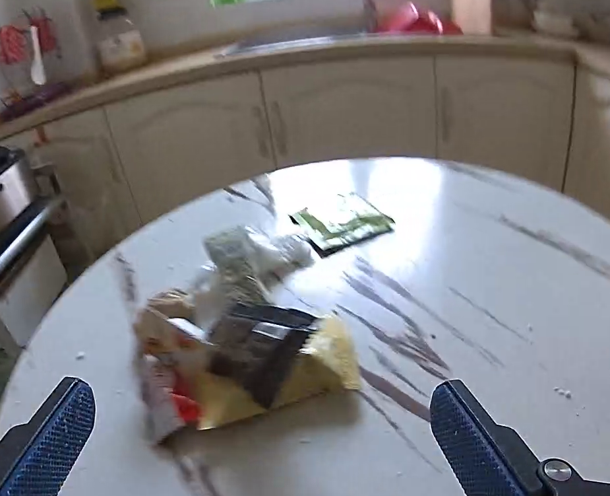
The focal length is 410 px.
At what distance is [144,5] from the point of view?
1219mm

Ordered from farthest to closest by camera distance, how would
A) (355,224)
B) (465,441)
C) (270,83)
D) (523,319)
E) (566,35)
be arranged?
(566,35), (270,83), (355,224), (523,319), (465,441)

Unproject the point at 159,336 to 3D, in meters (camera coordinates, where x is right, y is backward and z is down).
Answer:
(-0.093, -0.245, 0.056)

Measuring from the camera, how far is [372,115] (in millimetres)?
949

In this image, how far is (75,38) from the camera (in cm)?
112.8

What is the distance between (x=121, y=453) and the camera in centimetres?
20.3

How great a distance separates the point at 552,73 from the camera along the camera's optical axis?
86.3 cm

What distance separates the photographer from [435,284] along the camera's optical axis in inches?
11.68

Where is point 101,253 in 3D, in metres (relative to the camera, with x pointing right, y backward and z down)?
(-0.625, -1.148, 0.011)

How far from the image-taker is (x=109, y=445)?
0.680ft

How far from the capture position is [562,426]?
184 mm

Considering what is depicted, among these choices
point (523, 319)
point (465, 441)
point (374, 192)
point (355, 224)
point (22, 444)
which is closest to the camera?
point (22, 444)

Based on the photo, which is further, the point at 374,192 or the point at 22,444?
the point at 374,192

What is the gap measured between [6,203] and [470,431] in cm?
92.7

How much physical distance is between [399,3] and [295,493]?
4.796 feet

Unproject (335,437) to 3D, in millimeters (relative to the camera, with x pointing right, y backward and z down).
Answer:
(18, -205, 102)

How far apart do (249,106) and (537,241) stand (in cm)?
77.2

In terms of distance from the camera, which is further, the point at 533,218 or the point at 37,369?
the point at 533,218

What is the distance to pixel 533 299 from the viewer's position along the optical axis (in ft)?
0.883

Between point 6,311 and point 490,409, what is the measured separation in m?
0.893

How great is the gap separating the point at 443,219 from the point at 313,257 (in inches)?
5.14

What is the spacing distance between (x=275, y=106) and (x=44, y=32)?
2.893ft

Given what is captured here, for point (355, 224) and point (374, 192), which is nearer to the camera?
point (355, 224)
